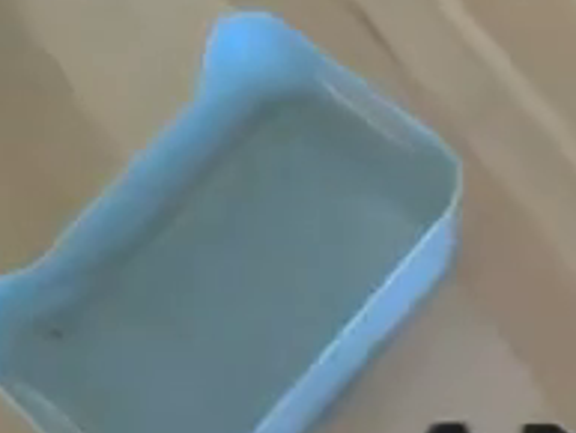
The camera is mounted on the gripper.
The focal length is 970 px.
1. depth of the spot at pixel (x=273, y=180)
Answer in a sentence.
The estimated depth of the spot at pixel (x=273, y=180) from the camera is 498 millimetres.
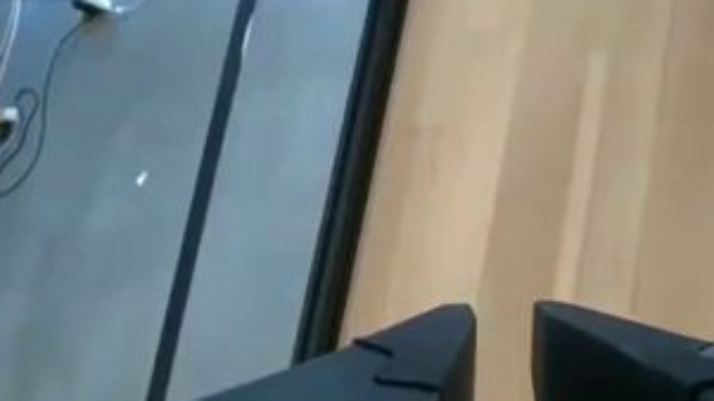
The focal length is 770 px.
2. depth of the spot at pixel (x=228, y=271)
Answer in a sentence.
The estimated depth of the spot at pixel (x=228, y=271) from the camera is 2117 millimetres.
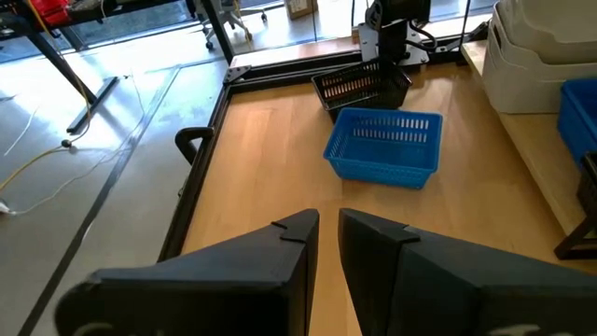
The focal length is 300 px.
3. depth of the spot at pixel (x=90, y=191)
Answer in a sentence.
The estimated depth of the spot at pixel (x=90, y=191) from the camera is 2180 millimetres.
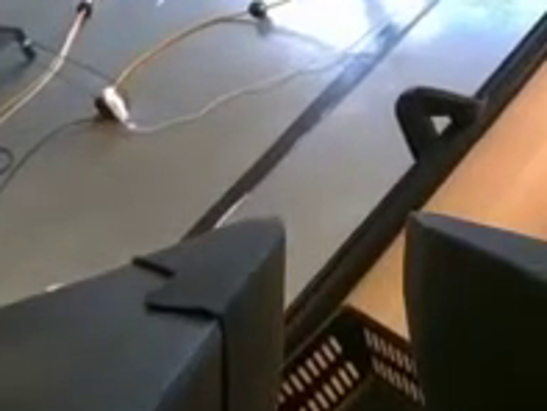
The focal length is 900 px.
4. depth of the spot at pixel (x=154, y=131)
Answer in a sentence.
The estimated depth of the spot at pixel (x=154, y=131) from the camera is 3133 millimetres.
